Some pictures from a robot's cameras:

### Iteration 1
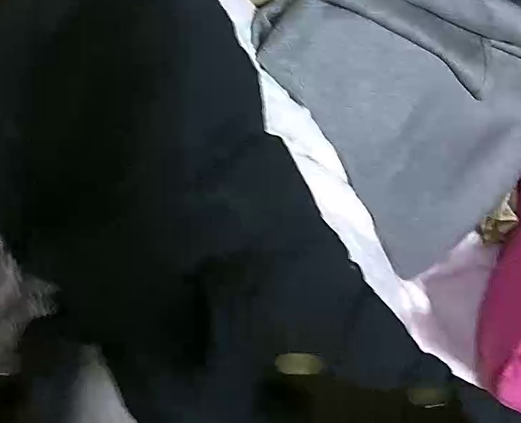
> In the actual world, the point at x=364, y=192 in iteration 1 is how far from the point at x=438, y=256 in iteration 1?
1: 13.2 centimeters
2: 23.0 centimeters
1
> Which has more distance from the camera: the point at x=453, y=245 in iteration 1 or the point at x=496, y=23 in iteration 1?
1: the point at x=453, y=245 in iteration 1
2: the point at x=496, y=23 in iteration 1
1

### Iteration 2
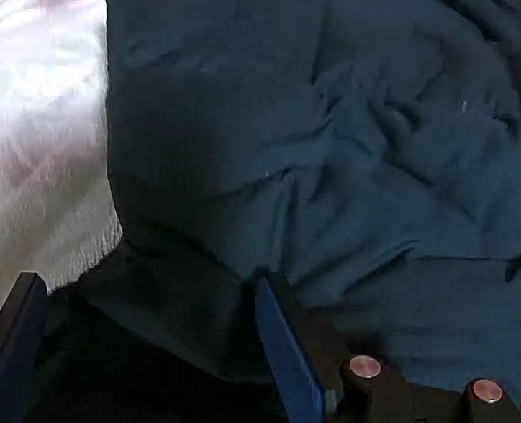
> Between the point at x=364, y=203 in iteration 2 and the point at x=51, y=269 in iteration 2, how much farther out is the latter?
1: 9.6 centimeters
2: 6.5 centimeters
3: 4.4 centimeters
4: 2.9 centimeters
4
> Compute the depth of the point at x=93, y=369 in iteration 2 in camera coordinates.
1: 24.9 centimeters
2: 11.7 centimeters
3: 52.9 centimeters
2
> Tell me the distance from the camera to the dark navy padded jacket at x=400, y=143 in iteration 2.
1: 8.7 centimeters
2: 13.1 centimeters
2
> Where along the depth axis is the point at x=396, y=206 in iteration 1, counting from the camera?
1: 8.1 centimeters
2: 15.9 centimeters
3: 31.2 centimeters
3
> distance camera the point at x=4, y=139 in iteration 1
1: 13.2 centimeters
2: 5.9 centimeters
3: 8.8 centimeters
3
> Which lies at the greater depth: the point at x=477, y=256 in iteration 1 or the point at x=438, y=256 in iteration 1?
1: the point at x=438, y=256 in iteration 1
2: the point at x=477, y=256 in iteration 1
2
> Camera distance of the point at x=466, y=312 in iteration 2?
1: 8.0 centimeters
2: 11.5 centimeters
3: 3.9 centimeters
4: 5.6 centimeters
2
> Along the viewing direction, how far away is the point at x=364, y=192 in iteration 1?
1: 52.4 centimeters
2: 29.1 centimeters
2
